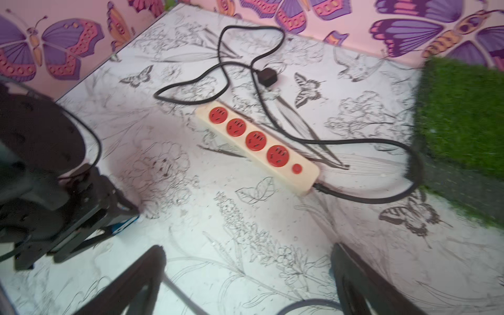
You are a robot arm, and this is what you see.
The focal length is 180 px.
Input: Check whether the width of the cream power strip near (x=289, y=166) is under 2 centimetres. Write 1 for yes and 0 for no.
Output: 0
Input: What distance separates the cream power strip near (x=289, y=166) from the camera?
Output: 27.7 centimetres
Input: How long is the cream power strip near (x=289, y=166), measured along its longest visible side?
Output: 23.7 centimetres
